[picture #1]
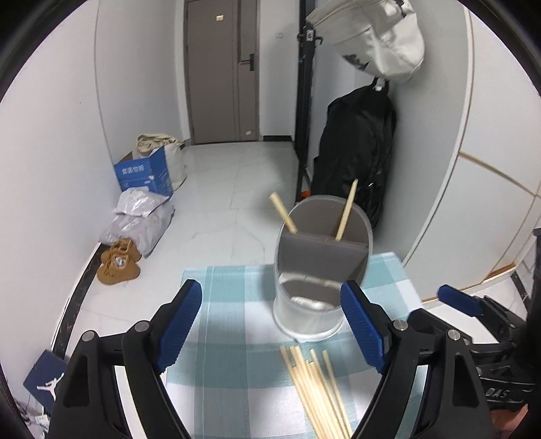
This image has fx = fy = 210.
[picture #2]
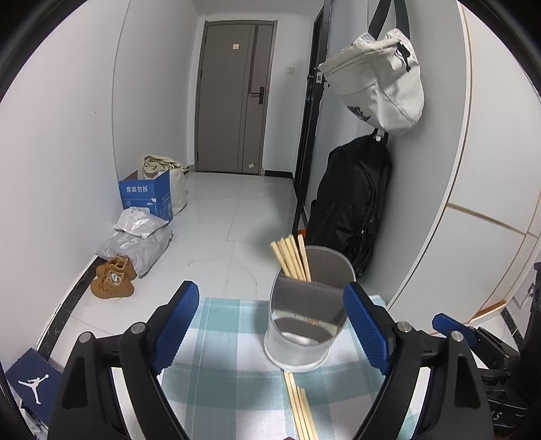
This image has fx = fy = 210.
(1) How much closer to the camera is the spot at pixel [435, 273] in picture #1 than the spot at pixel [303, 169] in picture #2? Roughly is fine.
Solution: 0.53 metres.
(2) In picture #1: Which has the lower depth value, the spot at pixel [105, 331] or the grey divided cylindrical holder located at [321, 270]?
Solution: The grey divided cylindrical holder located at [321, 270].
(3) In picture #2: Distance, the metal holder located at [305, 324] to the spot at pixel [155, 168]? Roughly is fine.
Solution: 1.47 metres.
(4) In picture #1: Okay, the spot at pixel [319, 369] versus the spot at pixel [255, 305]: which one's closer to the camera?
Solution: The spot at pixel [319, 369].
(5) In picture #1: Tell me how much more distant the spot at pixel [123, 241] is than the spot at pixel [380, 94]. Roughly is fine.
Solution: 0.49 metres.
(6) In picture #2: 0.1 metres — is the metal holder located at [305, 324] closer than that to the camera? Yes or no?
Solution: No.
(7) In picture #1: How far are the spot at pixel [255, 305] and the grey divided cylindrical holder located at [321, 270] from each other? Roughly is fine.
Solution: 0.13 metres.
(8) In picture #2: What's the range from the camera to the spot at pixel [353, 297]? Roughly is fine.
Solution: 0.10 metres.
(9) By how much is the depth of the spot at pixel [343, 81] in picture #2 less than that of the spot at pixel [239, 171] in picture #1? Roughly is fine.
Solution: 1.37 metres.
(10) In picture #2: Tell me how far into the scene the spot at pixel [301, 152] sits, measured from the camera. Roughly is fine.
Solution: 2.10 metres.
